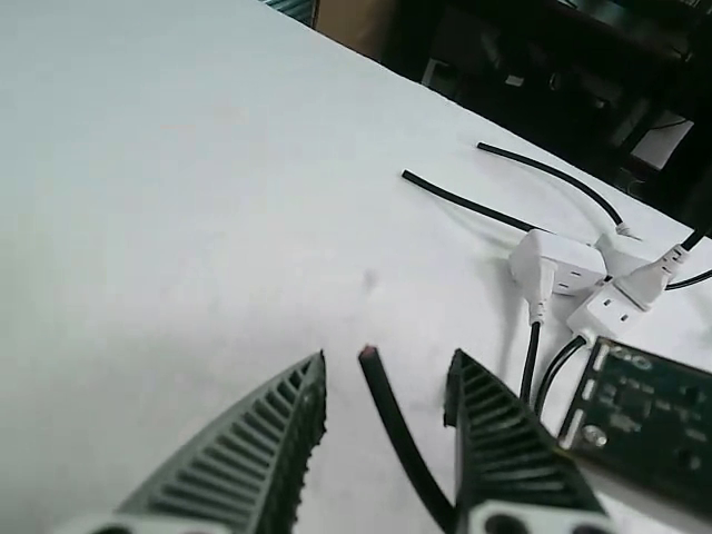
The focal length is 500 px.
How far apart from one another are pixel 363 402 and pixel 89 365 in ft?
0.392

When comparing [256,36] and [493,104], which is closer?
[256,36]

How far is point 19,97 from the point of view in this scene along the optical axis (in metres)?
0.334

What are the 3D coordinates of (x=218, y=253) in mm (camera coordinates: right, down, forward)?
(-76, -10, 275)

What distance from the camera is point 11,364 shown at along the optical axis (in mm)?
208

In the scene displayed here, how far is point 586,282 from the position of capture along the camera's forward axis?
0.305 metres

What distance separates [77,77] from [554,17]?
1155 millimetres

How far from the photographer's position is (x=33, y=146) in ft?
0.997

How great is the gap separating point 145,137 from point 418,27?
4.091ft

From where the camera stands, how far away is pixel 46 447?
0.188m

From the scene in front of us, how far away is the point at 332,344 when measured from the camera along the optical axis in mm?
249

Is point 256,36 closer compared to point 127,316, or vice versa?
point 127,316

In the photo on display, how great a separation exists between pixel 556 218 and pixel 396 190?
0.404 feet

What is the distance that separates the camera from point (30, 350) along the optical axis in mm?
213

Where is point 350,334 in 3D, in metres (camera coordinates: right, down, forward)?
(-0.003, 0.032, 0.256)

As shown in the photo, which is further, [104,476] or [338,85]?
[338,85]

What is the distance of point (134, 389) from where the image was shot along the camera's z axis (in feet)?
0.693
